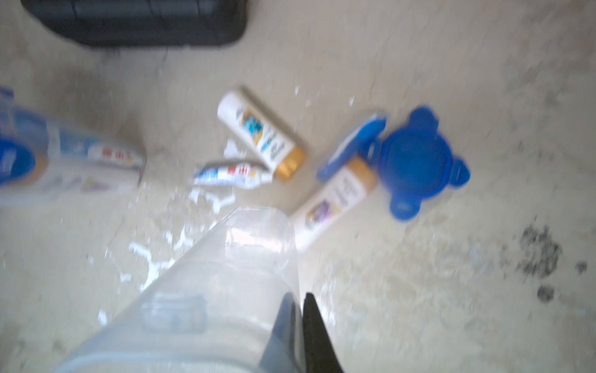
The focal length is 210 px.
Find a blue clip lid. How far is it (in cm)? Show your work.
Location: (417, 165)
Edges: (383, 183), (446, 142)
Size in the image = √((446 − 383)² + (183 − 142)²) = 75 px
True size ≈ 8.6 cm
Depth = focal length × true size ÷ size in the image = 210 × 8.6 ÷ 75 = 24.1 cm
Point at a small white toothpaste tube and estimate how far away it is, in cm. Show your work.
Location: (245, 175)
Edges: (199, 171), (272, 178)
Size in the image = √((272 − 199)² + (178 − 171)²) = 73 px
True size ≈ 9.1 cm
Depth = focal length × true size ÷ size in the image = 210 × 9.1 ÷ 73 = 26.2 cm
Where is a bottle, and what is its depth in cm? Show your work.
Location: (249, 123)
Edges: (222, 98), (296, 170)
Size in the image = √((296 − 222)² + (170 − 98)²) = 103 px
True size ≈ 12.0 cm
Depth = focal length × true size ÷ size in the image = 210 × 12.0 ÷ 103 = 24.5 cm
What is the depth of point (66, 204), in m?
0.291
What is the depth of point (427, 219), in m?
0.256
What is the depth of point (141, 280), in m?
0.280
